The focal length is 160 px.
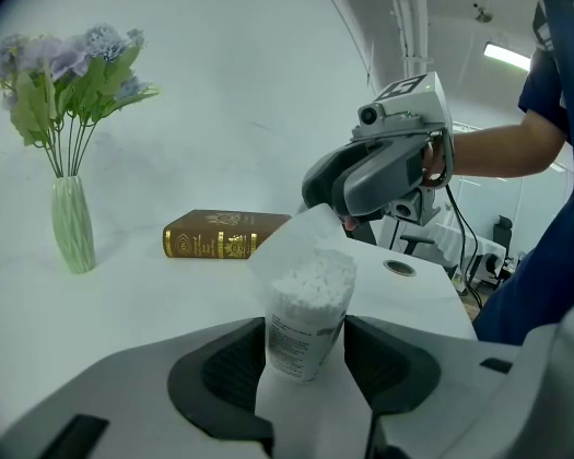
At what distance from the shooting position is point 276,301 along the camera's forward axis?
0.078 m

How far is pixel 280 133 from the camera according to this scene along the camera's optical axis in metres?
0.635

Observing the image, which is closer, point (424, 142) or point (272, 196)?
point (424, 142)

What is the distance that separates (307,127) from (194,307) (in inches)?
34.54

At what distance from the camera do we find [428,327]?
13.1 centimetres

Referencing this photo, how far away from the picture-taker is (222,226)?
0.257m

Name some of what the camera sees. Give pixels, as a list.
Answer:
- lid (291,242)
- clear cotton swab container (304,314)

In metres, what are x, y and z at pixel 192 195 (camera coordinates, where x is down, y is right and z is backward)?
(-0.097, -0.262, -0.432)

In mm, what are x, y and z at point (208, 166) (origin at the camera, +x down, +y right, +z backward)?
(-181, -228, -446)

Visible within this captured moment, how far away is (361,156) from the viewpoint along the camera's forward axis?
14.9cm

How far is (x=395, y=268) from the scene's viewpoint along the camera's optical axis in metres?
0.282

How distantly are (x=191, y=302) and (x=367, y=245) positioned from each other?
0.412m

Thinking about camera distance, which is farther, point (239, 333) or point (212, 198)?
point (212, 198)

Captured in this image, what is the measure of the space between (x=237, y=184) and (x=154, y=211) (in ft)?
0.876

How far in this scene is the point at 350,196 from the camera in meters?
0.084

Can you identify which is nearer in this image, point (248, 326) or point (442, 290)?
point (248, 326)

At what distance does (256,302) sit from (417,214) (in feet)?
0.653

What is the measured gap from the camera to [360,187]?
0.271 ft
